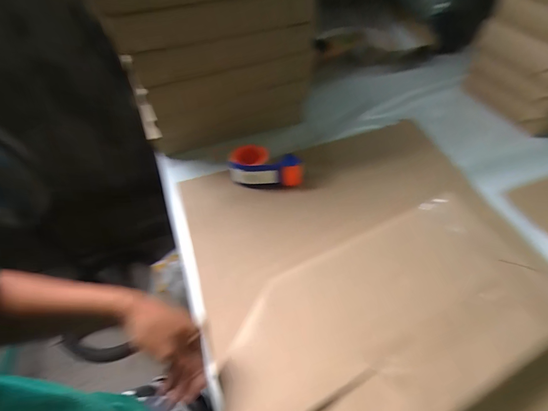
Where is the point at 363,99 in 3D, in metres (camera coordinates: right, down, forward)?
(0.247, -0.290, 0.825)

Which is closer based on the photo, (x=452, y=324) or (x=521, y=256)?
(x=452, y=324)

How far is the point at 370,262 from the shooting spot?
0.48m

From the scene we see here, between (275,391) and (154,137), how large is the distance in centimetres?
57.2

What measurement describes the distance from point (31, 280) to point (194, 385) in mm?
220

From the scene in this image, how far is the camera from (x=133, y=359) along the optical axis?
1.18 meters

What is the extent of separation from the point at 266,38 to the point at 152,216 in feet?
3.12

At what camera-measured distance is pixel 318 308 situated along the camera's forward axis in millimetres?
439

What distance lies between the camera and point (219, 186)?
0.68 metres

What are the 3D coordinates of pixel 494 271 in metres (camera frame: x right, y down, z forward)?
(0.341, 0.103, 0.465)

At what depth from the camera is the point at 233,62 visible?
634 mm

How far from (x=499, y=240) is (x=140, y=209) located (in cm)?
125.6

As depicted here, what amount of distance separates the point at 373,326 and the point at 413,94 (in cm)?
66.5

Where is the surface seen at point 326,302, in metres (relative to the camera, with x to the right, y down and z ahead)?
(0.077, 0.144, 0.445)

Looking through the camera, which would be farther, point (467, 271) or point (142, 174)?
point (142, 174)

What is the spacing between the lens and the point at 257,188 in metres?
0.67

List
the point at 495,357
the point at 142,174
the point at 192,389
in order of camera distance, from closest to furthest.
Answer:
the point at 192,389
the point at 495,357
the point at 142,174

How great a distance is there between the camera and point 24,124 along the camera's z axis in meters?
1.21

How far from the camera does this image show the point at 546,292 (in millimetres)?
443

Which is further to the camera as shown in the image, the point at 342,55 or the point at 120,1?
the point at 342,55

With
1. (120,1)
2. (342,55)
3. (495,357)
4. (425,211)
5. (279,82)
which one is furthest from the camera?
(342,55)

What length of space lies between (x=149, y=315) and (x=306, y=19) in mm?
679

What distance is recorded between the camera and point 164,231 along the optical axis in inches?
54.53
